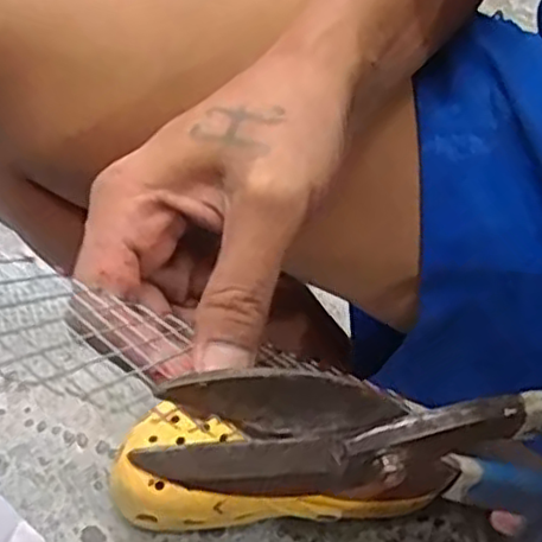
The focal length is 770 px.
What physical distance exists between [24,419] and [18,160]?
41.6 cm

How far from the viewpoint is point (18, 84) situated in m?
0.29

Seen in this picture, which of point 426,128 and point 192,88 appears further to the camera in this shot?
point 426,128

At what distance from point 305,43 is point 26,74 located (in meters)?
0.11

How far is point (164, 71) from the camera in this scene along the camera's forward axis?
30.9cm

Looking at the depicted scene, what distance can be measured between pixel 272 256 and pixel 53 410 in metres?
0.50

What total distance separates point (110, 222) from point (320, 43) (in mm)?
105

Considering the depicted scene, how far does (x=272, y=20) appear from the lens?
0.33 meters

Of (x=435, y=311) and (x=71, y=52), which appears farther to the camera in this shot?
(x=435, y=311)

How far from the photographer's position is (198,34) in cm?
31.8

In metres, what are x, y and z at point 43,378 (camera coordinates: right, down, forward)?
(-0.205, 0.096, 0.699)

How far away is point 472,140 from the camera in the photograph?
1.174 feet

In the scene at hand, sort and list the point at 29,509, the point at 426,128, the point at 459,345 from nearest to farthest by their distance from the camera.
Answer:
the point at 426,128
the point at 459,345
the point at 29,509

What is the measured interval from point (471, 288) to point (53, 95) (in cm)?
21.4

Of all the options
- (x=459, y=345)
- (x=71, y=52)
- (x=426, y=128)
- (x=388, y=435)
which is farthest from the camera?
(x=459, y=345)

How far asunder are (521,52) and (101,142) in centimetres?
21.9

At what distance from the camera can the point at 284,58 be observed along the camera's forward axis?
27.2 cm

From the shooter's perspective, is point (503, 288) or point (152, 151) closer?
point (152, 151)

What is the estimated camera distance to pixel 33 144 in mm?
305

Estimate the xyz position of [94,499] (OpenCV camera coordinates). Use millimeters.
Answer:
(-144, 186, 642)

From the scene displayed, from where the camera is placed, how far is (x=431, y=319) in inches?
15.47

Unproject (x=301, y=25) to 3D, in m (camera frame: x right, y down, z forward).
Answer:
(0.012, -0.095, 0.291)

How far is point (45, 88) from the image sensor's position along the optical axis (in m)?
0.29
